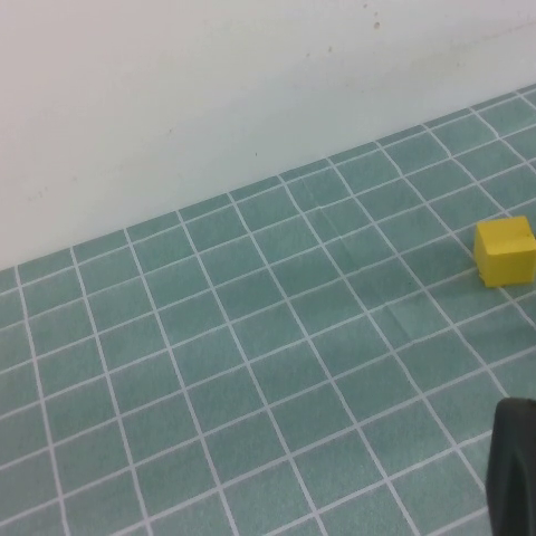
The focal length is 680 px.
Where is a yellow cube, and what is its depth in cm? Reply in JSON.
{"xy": [505, 242], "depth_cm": 48.8}
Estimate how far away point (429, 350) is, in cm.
47.8
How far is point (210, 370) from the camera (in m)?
0.50
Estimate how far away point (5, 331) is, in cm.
55.1
